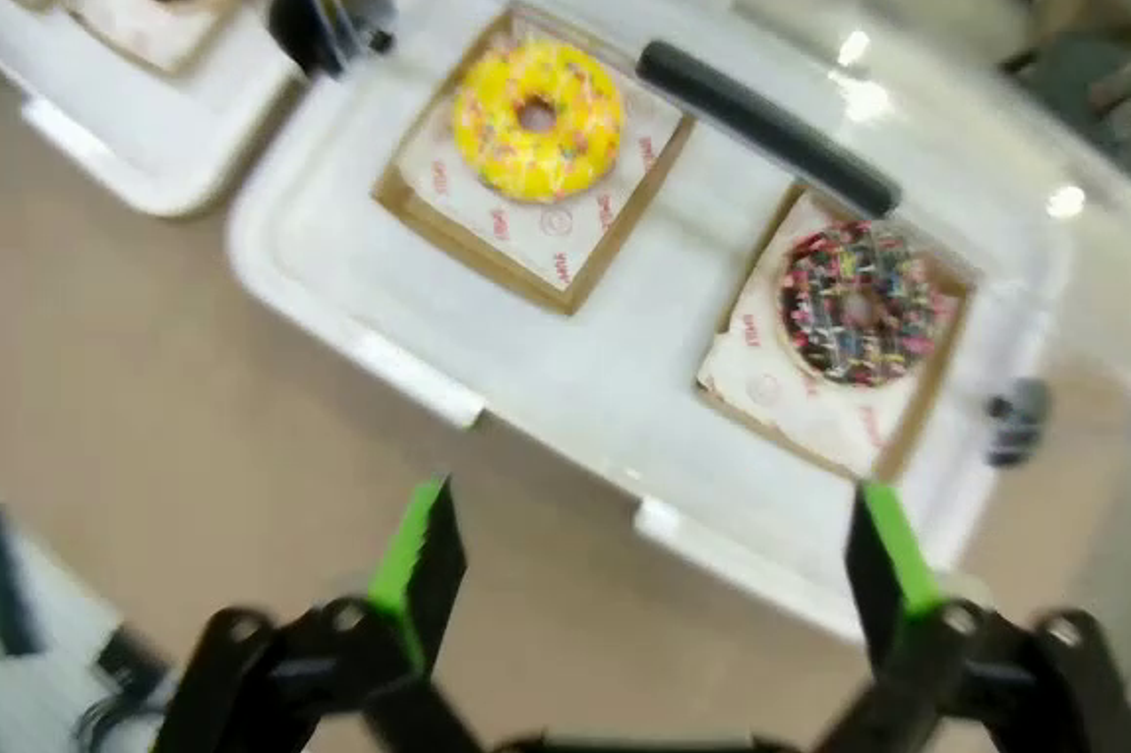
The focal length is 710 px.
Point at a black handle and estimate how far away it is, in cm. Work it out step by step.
Location: (758, 120)
Opposite edges: (644, 51), (893, 206)
Span in pixels = √((893 − 644)² + (206 − 51)²) = 293 px
True span ≈ 9.2 cm
Depth = focal length × true span / span in pixels = 710 × 9.2 / 293 = 22.3 cm
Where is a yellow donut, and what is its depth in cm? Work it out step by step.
Location: (551, 160)
Opposite edges: (459, 147), (620, 94)
Span in pixels = √((620 − 459)² + (147 − 94)²) = 169 px
True span ≈ 9.3 cm
Depth = focal length × true span / span in pixels = 710 × 9.3 / 169 = 39.1 cm
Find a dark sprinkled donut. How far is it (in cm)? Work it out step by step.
Location: (852, 293)
Opposite edges: (831, 226), (883, 383)
Span in pixels = √((883 − 831)² + (383 − 226)²) = 165 px
True span ≈ 9.1 cm
Depth = focal length × true span / span in pixels = 710 × 9.1 / 165 = 39.2 cm
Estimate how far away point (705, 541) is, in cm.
36.2
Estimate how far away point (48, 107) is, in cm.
35.8
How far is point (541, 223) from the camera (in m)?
0.394
